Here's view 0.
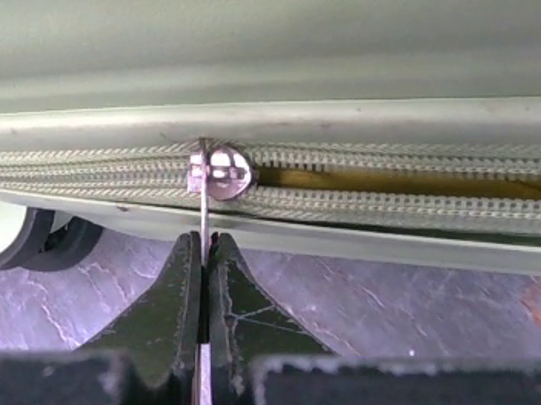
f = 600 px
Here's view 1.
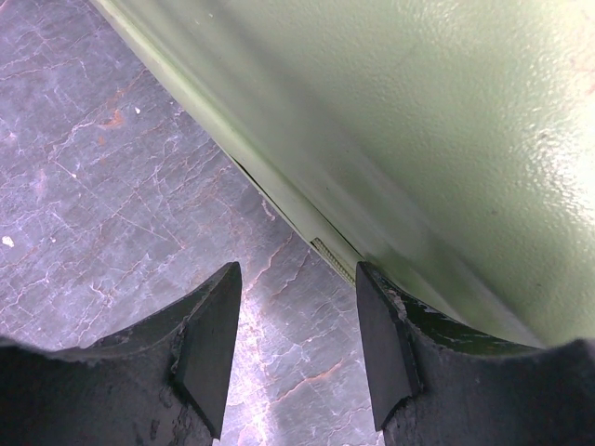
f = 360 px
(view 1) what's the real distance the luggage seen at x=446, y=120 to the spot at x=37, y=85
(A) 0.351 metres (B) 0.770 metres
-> A
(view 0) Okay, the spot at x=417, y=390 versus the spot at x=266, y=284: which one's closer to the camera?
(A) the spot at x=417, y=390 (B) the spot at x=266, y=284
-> A
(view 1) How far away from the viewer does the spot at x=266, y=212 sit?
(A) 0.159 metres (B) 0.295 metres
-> B
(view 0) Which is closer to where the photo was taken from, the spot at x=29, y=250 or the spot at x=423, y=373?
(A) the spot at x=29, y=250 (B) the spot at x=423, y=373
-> B
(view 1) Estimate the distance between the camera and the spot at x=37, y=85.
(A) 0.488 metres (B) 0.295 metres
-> B
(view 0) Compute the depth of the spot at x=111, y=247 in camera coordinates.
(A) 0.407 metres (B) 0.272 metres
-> B
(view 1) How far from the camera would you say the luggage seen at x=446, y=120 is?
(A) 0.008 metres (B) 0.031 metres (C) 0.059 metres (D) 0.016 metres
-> C
